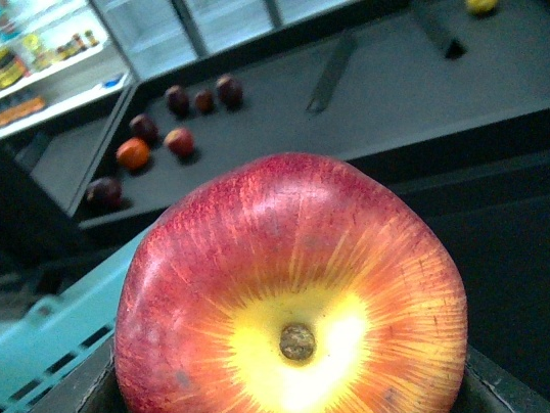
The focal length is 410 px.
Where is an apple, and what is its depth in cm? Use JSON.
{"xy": [289, 336], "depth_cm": 7.3}
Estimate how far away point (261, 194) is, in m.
0.071
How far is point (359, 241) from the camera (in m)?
0.069
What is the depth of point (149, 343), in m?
0.070
